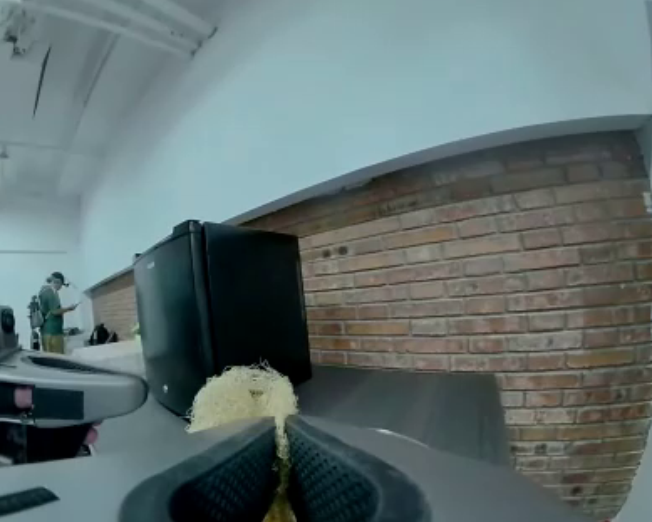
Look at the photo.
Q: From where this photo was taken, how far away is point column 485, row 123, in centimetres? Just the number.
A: 61.1
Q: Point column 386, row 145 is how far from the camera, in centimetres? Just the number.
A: 74.6
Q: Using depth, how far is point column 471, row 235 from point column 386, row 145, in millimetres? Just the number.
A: 376
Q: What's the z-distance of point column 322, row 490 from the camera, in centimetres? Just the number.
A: 7.2
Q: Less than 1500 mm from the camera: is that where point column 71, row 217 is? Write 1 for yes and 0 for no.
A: 0
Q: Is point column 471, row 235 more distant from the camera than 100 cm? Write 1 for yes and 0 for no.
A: 0
